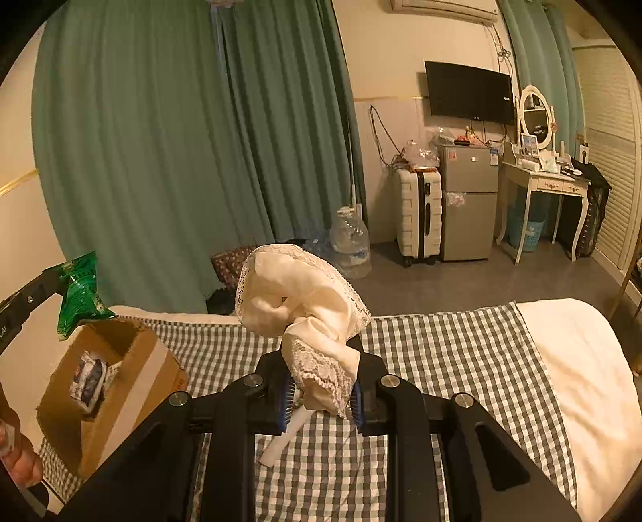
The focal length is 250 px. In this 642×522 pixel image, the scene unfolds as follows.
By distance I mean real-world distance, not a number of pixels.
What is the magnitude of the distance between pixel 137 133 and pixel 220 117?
0.838 metres

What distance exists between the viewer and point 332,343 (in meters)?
0.086

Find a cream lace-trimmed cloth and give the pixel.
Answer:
(297,297)

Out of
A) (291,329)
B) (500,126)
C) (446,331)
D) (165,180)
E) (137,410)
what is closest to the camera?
(291,329)

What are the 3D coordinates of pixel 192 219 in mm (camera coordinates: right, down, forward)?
(-752, -304, 1299)

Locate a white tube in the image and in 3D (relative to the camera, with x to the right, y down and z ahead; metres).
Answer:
(281,442), at (-0.053, 0.232, 0.274)

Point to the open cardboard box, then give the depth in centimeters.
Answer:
(133, 361), 25.7 centimeters

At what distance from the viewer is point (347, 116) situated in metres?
1.556

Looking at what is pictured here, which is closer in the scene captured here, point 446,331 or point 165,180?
point 446,331

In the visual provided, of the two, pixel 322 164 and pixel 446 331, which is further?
pixel 322 164

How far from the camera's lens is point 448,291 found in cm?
136.1

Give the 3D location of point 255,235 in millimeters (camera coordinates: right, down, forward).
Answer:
(-545, -293, 2025)

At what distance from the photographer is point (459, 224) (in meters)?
1.411

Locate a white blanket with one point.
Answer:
(578, 361)

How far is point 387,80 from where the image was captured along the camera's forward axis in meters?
1.335

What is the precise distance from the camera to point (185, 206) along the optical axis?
3.992 feet

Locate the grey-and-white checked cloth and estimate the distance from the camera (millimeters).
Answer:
[441,353], 351 millimeters

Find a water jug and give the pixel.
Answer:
(349, 245)

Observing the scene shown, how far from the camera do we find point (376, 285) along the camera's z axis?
1.525 meters

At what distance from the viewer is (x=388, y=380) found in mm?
76

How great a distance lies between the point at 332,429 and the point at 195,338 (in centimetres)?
34.4

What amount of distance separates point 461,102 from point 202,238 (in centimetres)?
199.8

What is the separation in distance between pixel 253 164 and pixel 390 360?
188.3 cm
